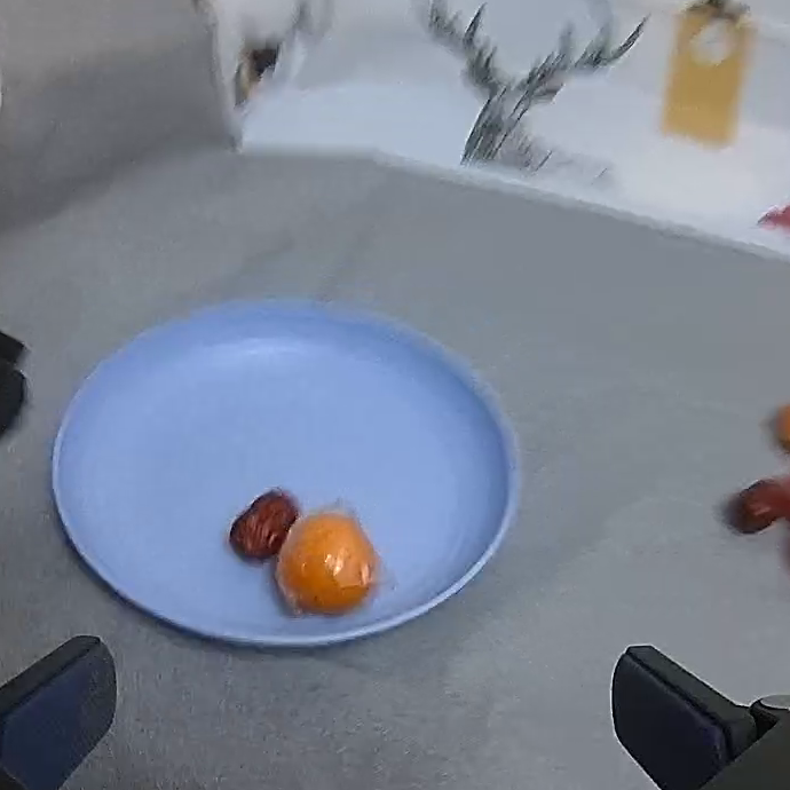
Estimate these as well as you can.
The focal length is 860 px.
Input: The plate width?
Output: 19.8cm.
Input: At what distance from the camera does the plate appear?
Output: 40.7cm.
